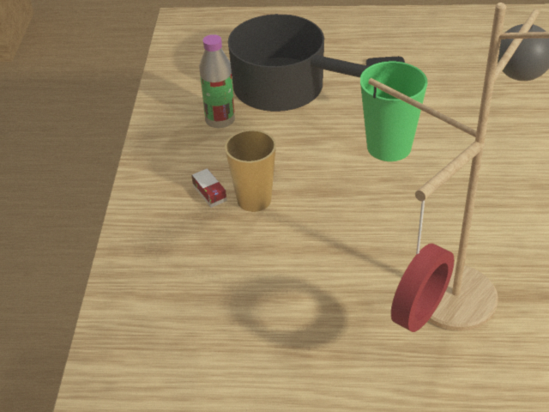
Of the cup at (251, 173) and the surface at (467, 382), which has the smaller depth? The surface at (467, 382).
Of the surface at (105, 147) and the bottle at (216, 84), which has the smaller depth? The bottle at (216, 84).
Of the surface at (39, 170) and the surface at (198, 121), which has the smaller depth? The surface at (198, 121).
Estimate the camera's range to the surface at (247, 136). 1.35 m.
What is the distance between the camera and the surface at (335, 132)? 1.51 m.
